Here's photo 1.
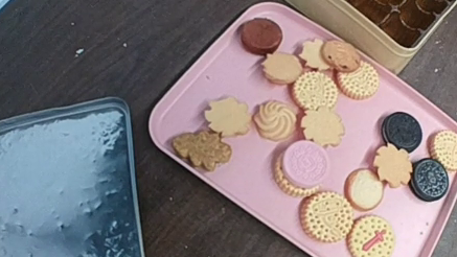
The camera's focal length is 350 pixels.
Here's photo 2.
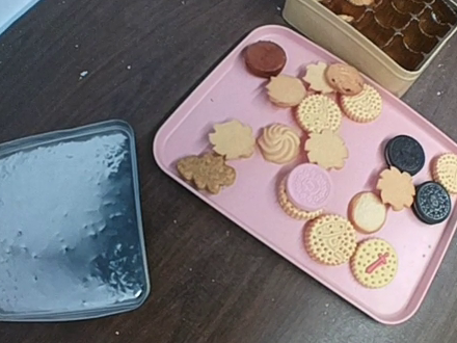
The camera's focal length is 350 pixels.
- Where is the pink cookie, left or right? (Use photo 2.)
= right
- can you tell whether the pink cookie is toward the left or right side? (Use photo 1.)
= right
